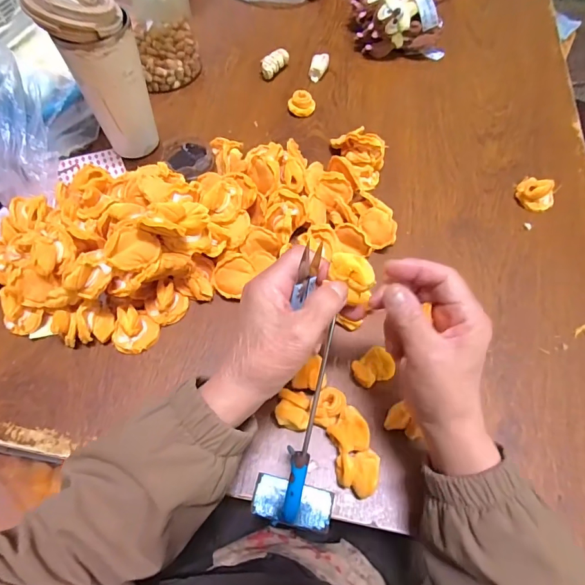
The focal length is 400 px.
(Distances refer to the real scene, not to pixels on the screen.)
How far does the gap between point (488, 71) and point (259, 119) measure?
0.39 meters

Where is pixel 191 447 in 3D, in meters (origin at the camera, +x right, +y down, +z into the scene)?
(-0.068, 0.103, 0.268)

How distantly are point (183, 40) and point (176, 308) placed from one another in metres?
0.43

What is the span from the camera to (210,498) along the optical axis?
0.28 metres

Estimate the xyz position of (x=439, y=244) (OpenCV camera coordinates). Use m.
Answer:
(0.176, -0.058, 0.483)

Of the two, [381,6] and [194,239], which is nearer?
[194,239]

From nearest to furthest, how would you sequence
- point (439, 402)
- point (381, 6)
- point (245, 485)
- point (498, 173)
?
point (439, 402)
point (245, 485)
point (498, 173)
point (381, 6)

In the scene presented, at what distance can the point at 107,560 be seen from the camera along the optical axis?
0.26m

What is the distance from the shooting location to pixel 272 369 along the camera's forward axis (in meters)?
0.27

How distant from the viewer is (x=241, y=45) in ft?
2.18

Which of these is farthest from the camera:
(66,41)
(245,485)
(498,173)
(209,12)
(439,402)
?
(209,12)

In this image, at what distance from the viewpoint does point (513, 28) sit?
0.71 meters

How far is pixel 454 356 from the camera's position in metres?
0.26

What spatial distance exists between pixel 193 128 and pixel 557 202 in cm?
49.7

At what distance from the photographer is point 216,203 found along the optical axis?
1.429ft

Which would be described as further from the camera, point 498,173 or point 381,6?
point 381,6

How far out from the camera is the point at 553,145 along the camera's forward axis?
0.57 metres

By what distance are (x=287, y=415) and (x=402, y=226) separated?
274mm

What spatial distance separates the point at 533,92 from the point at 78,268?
2.267ft

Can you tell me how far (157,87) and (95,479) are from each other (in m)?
0.55

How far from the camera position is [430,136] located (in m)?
0.57

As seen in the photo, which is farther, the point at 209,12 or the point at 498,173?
the point at 209,12

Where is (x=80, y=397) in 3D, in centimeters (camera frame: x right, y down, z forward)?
(-20.5, 10.2, 38.8)
